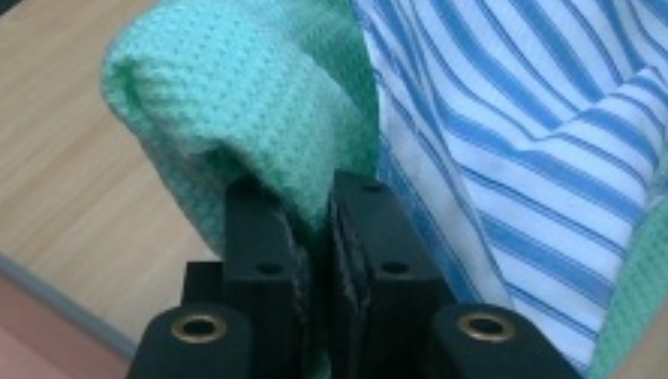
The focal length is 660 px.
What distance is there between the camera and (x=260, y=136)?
3.83 inches

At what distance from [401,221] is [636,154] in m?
0.053

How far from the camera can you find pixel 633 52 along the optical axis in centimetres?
15.4

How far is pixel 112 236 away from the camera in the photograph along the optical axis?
1.061 feet

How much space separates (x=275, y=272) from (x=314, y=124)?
0.032 m

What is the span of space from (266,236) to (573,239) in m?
0.053

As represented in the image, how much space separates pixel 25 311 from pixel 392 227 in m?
0.186

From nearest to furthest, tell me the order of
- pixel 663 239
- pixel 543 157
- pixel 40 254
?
pixel 543 157, pixel 663 239, pixel 40 254

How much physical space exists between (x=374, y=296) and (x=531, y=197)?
5.1 centimetres

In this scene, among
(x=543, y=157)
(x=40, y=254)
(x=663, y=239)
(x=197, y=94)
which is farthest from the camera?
(x=40, y=254)

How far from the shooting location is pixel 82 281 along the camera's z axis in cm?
30.7

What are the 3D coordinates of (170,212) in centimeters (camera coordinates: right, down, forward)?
(-8.5, 1.2, 33.2)

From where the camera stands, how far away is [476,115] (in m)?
0.131

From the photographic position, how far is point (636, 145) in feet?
0.409

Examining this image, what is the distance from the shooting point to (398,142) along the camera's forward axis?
0.112 m

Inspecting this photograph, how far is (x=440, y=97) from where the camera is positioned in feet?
0.429

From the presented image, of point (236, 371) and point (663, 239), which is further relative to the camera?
point (663, 239)

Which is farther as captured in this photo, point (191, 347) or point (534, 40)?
point (534, 40)

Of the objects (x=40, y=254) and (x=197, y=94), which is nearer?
(x=197, y=94)

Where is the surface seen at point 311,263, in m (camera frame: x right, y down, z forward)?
(-0.004, 0.012, 0.105)

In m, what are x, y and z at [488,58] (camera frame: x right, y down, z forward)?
(0.031, -0.026, 0.139)

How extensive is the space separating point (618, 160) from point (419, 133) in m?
0.036

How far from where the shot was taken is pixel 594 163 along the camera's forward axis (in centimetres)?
12.1
